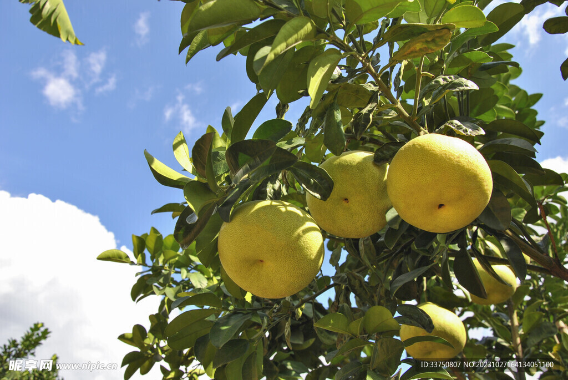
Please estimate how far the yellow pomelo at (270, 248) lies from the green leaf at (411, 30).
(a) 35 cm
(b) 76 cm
(a)
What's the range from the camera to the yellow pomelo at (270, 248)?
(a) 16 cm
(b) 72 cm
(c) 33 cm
(b)
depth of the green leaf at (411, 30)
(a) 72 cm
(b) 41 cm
(a)
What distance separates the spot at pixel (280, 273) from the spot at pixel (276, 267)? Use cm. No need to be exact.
1 cm
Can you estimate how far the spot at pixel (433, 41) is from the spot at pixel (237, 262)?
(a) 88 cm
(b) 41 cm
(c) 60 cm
(b)
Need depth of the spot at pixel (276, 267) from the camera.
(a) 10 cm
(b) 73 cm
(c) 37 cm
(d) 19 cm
(b)
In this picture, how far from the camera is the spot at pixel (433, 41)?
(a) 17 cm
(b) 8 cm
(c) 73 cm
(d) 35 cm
(c)
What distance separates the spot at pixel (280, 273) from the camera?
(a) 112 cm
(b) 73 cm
(b)
